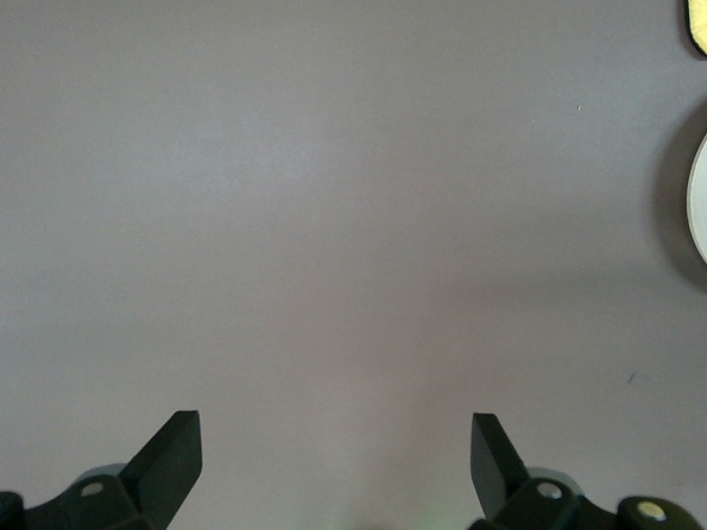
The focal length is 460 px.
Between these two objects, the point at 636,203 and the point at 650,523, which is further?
the point at 636,203

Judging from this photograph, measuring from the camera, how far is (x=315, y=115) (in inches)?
23.72

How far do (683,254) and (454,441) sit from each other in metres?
0.405

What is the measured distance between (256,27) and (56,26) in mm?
267

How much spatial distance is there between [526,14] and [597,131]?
0.170 m

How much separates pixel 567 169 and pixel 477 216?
5.12 inches

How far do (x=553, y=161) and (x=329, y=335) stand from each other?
0.381 metres

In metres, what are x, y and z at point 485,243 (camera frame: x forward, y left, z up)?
(0.614, -0.177, 0.029)

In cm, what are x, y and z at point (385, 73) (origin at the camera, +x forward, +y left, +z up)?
(58.6, -4.1, 24.5)

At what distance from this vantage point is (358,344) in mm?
655

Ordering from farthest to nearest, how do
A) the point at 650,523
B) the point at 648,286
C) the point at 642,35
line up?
the point at 648,286 > the point at 642,35 > the point at 650,523

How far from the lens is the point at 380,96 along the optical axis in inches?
23.27

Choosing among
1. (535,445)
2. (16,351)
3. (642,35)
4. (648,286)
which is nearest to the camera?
(642,35)

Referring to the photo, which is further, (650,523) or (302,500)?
(302,500)

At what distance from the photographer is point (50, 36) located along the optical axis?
615 mm

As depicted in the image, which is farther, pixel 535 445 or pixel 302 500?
pixel 302 500

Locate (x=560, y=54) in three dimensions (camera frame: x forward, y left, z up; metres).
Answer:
(0.565, -0.258, 0.264)

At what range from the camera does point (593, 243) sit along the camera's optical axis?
0.603 meters

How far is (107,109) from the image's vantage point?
626 mm

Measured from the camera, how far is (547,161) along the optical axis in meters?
0.589

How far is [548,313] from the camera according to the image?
2.049 ft

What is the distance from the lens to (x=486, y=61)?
1.882ft

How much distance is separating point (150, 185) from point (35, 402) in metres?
0.393
